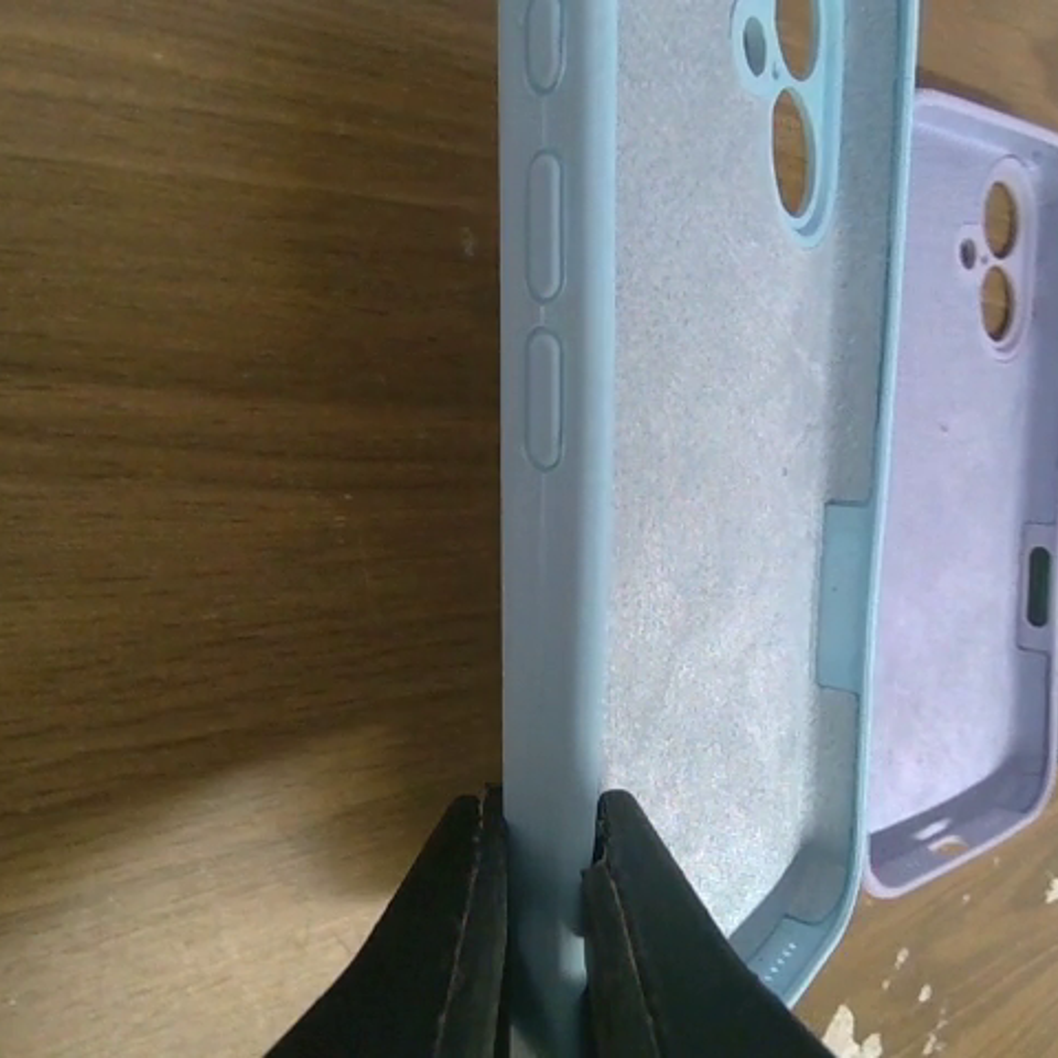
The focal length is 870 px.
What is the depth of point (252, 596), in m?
0.101
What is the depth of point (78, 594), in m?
0.090
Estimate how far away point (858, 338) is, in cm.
13.1
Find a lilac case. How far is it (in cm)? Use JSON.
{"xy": [968, 607], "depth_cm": 18.9}
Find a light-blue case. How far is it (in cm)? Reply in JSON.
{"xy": [699, 331], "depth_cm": 10.6}
